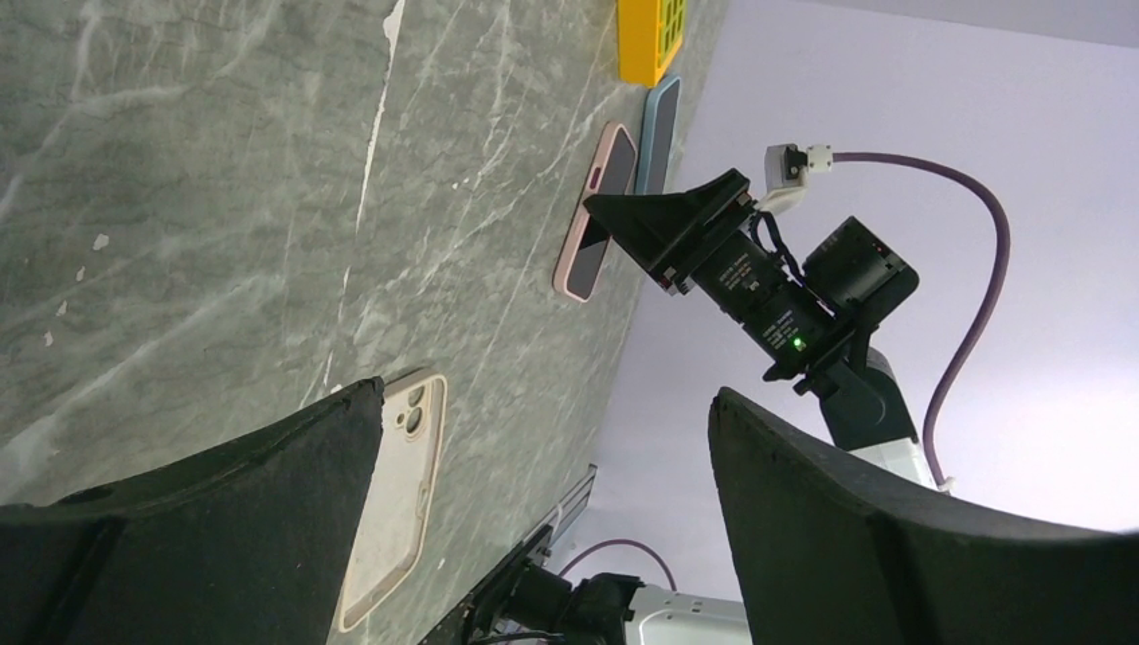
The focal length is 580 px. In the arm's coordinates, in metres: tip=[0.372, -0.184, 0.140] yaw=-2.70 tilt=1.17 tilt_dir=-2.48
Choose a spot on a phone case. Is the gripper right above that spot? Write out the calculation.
Phone case: pixel (396, 504)
Spot straight below the gripper: (196, 278)
Offset right in the picture ≈ 0.051 m
Offset up in the picture ≈ -0.200 m
Picture right, in the arm's axes = (cos(yaw), sin(yaw)) = (cos(-2.70), sin(-2.70)) = (-0.904, -0.427)
Picture up, in the arm's axes = (-sin(yaw), cos(yaw)) = (0.427, -0.904)
Move = offset right × picture right + offset up × picture up = 0.051 × (-0.904, -0.427) + (-0.200) × (0.427, -0.904) = (-0.132, 0.159) m
New position = tip + move = (0.372, -0.184) + (-0.132, 0.159) = (0.240, -0.025) m
Distance to move = √((-0.132)² + 0.159²) = 0.207 m
Lined up (within 0.02 m)? 0.207 ≥ 0.02, so no
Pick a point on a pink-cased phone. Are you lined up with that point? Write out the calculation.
Pink-cased phone: pixel (614, 135)
Spot straight below the gripper: (196, 278)
Offset right in the picture ≈ 0.366 m
Offset up in the picture ≈ -0.079 m (measured in the arm's xy plane; from this camera angle, the point appears above the landing spot)
Picture right, in the arm's axes = (cos(yaw), sin(yaw)) = (cos(-2.70), sin(-2.70)) = (-0.904, -0.427)
Picture up, in the arm's axes = (-sin(yaw), cos(yaw)) = (0.427, -0.904)
Move = offset right × picture right + offset up × picture up = 0.366 × (-0.904, -0.427) + (-0.079) × (0.427, -0.904) = (-0.365, -0.085) m
New position = tip + move = (0.372, -0.184) + (-0.365, -0.085) = (0.007, -0.269) m
Distance to move = √((-0.365)² + (-0.085)²) = 0.375 m
Lined up (within 0.02 m)? 0.375 ≥ 0.02, so no
